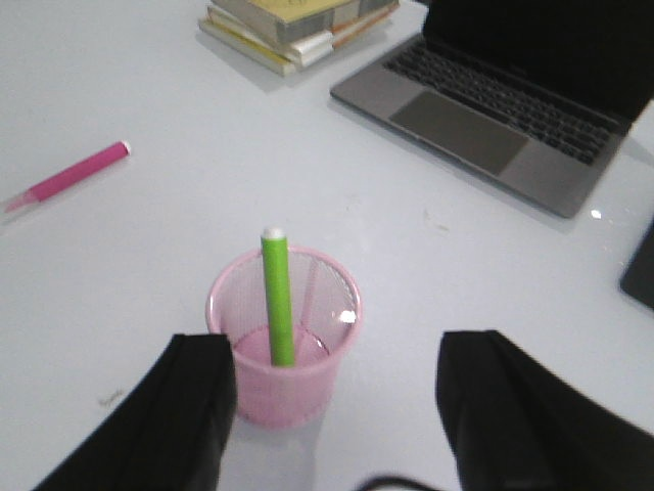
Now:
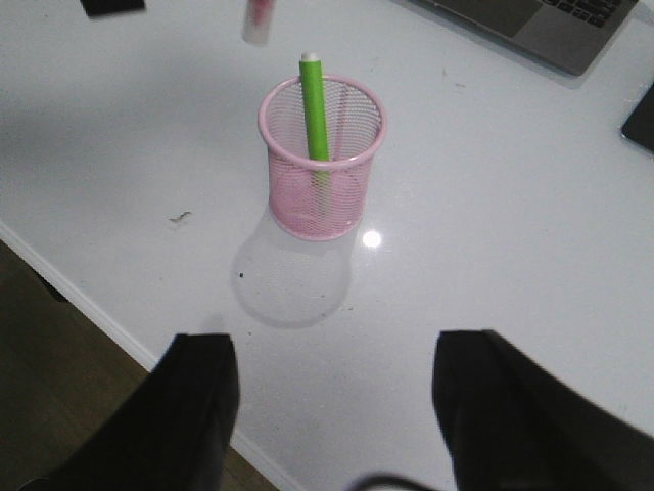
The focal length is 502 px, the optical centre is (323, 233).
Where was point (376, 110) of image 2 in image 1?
[349, 291]
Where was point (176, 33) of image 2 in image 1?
[138, 163]
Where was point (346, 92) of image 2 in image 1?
[316, 267]
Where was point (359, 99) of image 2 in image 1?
[330, 275]
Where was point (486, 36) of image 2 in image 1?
[471, 172]
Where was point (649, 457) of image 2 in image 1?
on the gripper
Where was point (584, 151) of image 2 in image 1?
[582, 312]
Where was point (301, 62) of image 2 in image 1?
[264, 240]
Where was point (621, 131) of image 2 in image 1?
[620, 285]
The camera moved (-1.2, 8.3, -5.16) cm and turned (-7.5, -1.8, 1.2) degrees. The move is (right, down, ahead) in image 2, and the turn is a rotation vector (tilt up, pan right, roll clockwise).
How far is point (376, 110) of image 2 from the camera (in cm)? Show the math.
Match in image 1: (349, 291)
Lens distortion: small
Without the rotation = (349, 291) rotated by (7.5, 1.8, -1.2) degrees = (365, 224)
Disparity in y = 224 − 110 = 114 px
Pixels from centre = 224 − 233 = -9 px
Depth = (focal length × move down − pixels from centre × move ahead) / disparity = (502 × 8.3 − (-9) × (-5.16)) / 114 = (4166.6 − 46.44) / 114 = 4120.16 / 114 = 36.1 cm
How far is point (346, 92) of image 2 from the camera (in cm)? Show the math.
Match in image 1: (316, 267)
Lens distortion: small
Without the rotation = (316, 267) rotated by (7.5, 1.8, -1.2) degrees = (332, 201)
Disparity in y = 201 − 92 = 109 px
Pixels from centre = 201 − 233 = -32 px
Depth = (focal length × move down − pixels from centre × move ahead) / disparity = (502 × 8.3 − (-32) × (-5.16)) / 109 = (4166.6 − 165.12) / 109 = 4001.48 / 109 = 36.7 cm
